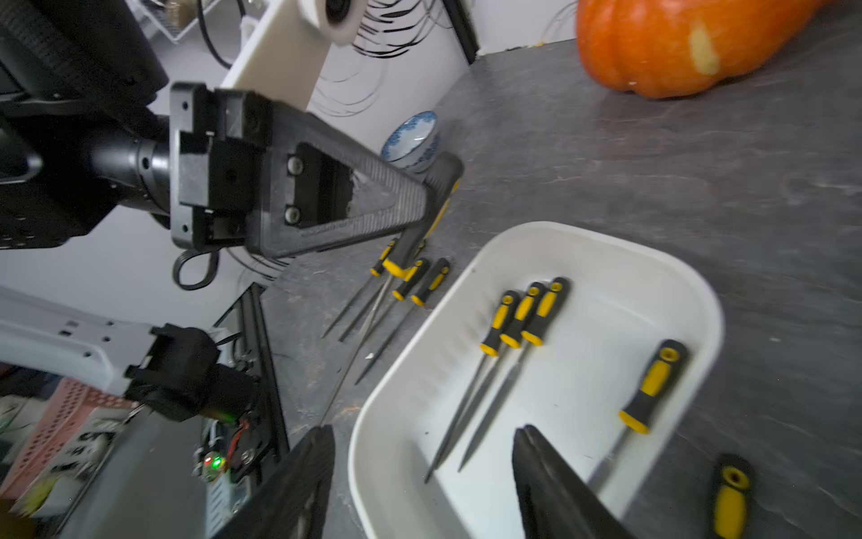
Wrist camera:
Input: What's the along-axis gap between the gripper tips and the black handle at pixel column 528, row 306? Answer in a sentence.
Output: Only counting the approach direction, the black handle at pixel column 528, row 306 is forward of the fingertip plane by 6.5 inches.
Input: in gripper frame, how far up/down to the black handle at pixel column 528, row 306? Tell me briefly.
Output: Move the gripper 2.4 inches down.
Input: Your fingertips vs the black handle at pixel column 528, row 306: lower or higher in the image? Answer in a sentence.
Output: The fingertips are lower in the image.
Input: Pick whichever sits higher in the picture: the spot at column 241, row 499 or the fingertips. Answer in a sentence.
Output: In the picture, the fingertips appear higher than the spot at column 241, row 499.
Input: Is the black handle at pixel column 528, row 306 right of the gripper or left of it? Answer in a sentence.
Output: Compared with the jaws, the black handle at pixel column 528, row 306 is off to the right.
